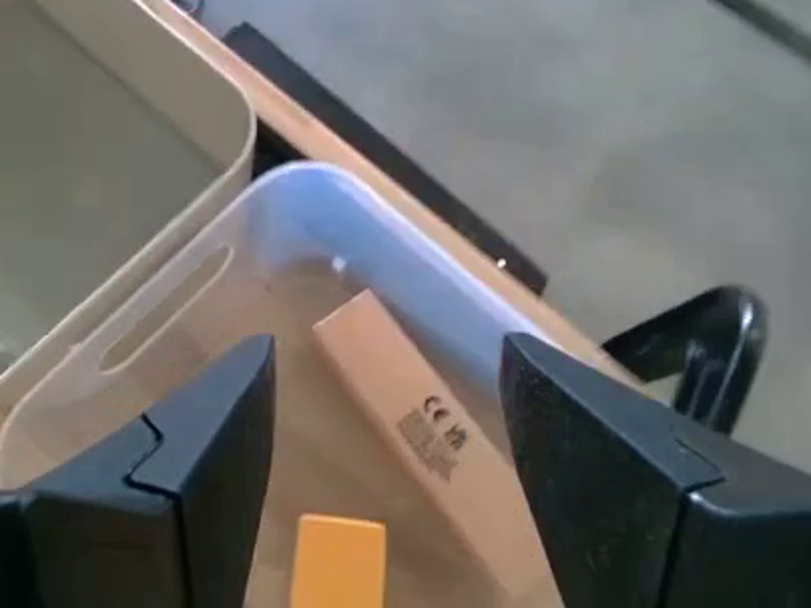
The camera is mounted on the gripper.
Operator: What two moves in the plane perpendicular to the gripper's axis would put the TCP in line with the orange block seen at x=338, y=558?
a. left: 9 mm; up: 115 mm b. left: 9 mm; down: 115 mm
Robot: b.
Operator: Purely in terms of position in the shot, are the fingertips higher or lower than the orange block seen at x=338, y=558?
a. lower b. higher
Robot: b.
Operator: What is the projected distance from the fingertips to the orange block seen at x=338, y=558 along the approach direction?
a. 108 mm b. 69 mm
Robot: b.
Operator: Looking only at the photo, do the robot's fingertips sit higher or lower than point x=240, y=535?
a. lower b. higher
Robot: b.
